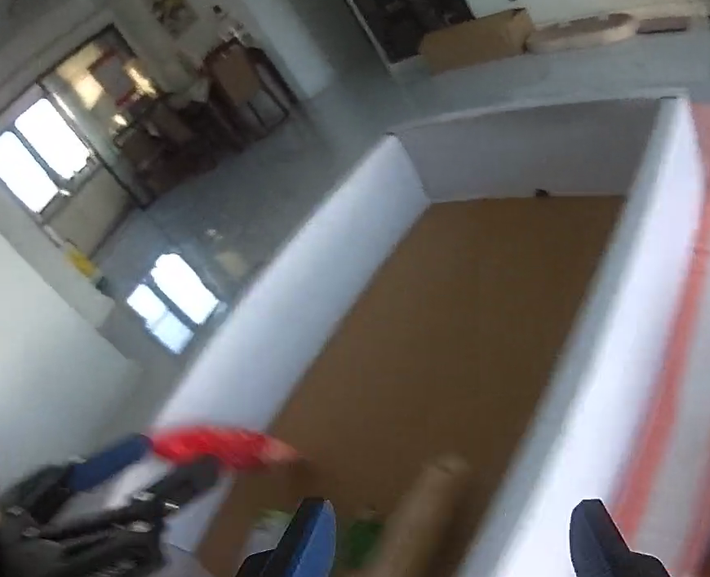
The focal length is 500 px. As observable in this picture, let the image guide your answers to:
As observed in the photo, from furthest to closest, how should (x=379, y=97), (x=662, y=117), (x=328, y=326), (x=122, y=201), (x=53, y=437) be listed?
(x=122, y=201) → (x=379, y=97) → (x=53, y=437) → (x=328, y=326) → (x=662, y=117)

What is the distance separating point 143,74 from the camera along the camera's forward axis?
4598 millimetres

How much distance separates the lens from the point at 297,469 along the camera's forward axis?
0.376 metres

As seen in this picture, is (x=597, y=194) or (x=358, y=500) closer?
(x=358, y=500)

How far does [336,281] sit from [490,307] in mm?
156

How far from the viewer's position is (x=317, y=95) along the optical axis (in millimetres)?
4071

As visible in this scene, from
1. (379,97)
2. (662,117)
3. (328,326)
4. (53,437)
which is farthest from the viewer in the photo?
(379,97)

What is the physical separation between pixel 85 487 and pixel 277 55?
4246 millimetres

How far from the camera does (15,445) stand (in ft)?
4.779

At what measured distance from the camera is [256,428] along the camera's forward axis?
1.401 feet

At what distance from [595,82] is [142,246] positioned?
3.209 m

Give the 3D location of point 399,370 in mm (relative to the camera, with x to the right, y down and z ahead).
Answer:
(35, 65, 393)

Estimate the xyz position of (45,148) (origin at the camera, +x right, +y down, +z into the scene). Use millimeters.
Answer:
(-2972, -1432, 4019)

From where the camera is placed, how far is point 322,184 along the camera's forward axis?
243.9 cm

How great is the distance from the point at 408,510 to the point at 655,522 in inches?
5.48

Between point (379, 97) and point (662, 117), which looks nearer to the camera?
point (662, 117)

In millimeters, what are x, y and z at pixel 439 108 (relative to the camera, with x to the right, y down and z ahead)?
(382, -898, 2365)

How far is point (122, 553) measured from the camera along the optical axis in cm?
15.9

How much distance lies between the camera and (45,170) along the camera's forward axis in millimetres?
4018

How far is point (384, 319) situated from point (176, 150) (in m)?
4.345

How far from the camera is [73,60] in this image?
163.25 inches

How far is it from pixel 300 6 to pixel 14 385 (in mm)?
3754

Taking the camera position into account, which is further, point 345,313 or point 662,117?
point 345,313
